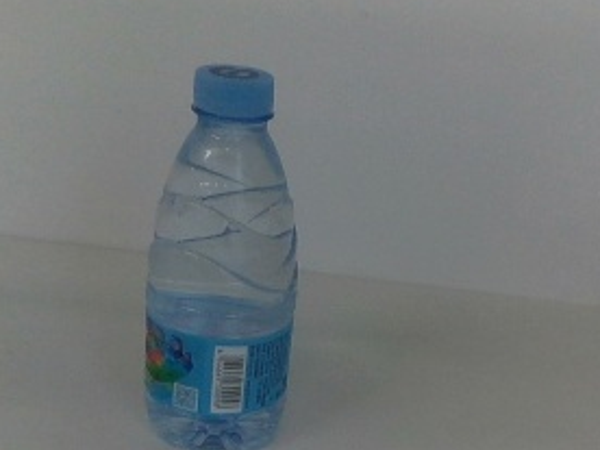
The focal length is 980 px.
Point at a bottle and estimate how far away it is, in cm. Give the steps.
Position in the image: (222, 257)
Opposite edges: (148, 259), (294, 259)
Size in pixels = 294 - 148 = 146 px
True size ≈ 6.4 cm
Depth = focal length × true size / size in pixels = 980 × 6.4 / 146 = 43.0 cm
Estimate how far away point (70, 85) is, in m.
0.594
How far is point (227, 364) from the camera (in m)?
0.433
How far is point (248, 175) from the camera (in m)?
0.409
